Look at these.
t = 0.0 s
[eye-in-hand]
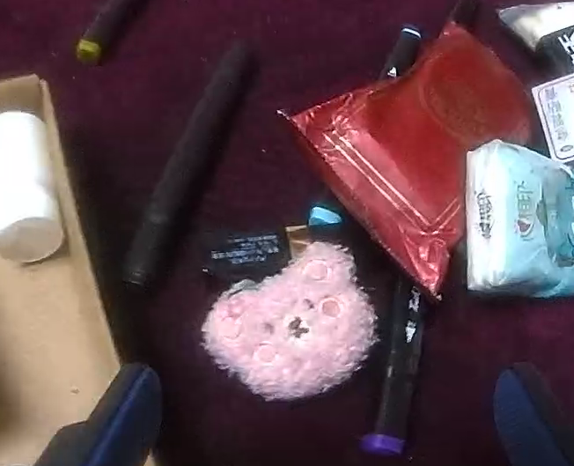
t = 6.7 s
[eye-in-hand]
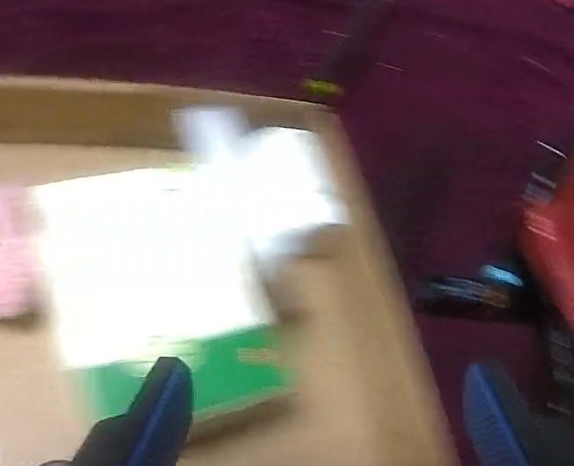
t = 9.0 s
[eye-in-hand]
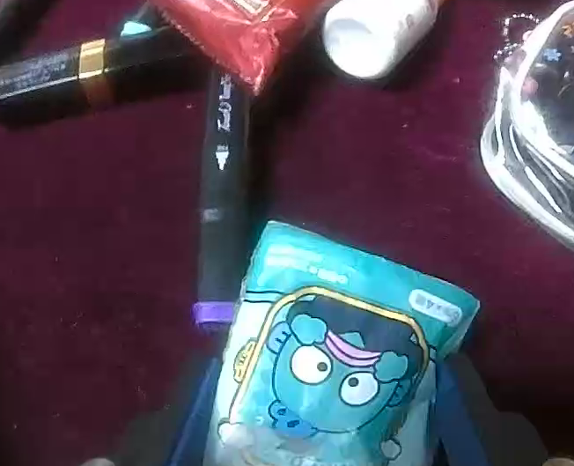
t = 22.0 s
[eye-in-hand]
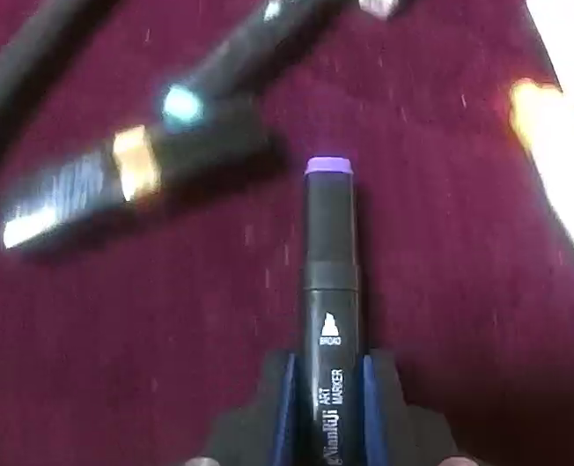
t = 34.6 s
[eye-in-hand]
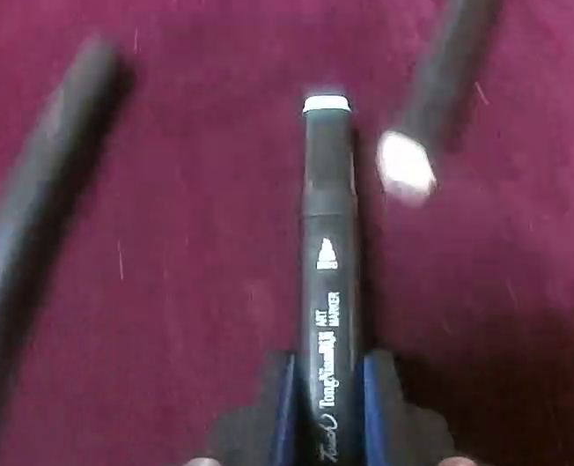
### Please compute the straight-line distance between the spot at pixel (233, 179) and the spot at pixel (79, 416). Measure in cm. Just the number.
8

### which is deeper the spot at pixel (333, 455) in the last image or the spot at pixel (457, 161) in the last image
spot at pixel (457, 161) in the last image

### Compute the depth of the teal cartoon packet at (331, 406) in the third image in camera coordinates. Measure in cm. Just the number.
10

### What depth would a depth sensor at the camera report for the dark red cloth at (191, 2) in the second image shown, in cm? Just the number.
36

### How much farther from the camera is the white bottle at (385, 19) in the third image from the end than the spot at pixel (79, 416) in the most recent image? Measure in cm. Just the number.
3

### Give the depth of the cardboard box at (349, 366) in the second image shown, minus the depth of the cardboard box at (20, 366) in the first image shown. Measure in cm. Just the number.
6

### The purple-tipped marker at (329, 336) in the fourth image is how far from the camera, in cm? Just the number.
12

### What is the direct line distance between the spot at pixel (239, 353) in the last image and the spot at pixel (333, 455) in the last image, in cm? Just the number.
4

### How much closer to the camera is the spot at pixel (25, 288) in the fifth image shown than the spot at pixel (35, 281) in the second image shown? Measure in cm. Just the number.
5

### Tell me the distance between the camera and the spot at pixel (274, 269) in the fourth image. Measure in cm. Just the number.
14

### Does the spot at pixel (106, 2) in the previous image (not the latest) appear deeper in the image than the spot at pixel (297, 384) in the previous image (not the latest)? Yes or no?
Yes.

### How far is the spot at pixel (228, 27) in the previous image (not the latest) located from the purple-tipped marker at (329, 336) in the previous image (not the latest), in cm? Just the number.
11

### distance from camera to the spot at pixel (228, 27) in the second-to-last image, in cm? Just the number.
17

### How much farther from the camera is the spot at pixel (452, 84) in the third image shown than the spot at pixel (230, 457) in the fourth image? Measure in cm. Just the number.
9

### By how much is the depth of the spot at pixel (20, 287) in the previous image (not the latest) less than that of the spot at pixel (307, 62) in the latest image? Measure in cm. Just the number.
3

